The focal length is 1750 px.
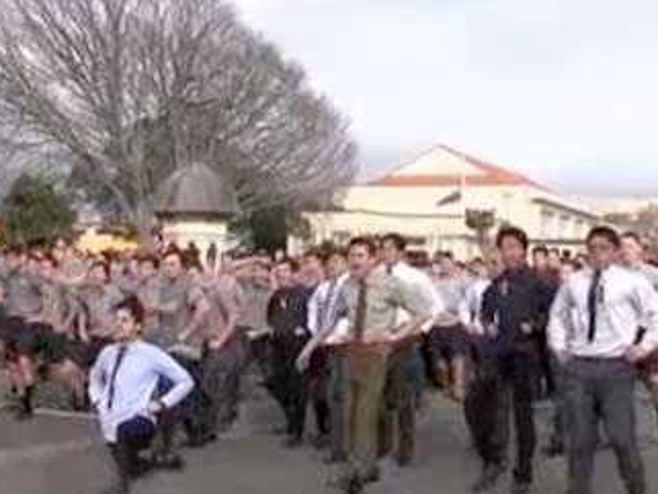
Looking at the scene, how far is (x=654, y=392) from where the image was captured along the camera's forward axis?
53.2ft

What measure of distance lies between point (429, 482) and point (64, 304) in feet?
21.3

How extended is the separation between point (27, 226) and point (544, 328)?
59618mm

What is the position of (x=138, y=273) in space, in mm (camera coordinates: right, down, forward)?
(-1946, 273, 17948)

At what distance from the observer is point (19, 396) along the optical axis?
1808 cm

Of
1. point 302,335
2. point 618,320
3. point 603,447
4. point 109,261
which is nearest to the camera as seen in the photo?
point 618,320

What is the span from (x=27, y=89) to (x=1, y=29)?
2526 millimetres

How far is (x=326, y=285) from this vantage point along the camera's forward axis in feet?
47.7

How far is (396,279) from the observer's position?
1278 centimetres

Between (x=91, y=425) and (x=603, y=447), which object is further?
(x=91, y=425)

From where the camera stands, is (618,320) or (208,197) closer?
(618,320)

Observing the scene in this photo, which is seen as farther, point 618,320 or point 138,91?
point 138,91

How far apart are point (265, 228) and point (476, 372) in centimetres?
6595

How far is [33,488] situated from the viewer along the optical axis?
1252cm

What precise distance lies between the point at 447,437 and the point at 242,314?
2.24 metres

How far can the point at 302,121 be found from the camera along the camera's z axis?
75709mm

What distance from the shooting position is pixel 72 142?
71.1m

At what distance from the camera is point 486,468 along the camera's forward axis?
41.9 feet

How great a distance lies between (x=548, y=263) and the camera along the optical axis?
17.6 meters

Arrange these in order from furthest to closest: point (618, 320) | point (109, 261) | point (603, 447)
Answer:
point (109, 261) → point (603, 447) → point (618, 320)

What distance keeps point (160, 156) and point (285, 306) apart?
56324 millimetres

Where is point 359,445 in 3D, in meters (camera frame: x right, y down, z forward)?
(0.22, 1.39, 12.25)

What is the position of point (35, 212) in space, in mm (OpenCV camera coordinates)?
(-11904, -1414, 71598)
